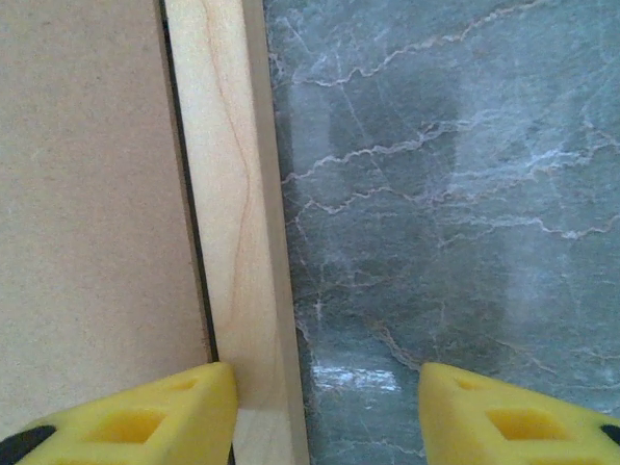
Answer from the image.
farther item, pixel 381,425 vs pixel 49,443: pixel 381,425
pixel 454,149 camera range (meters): 0.09
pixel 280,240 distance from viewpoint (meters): 0.09
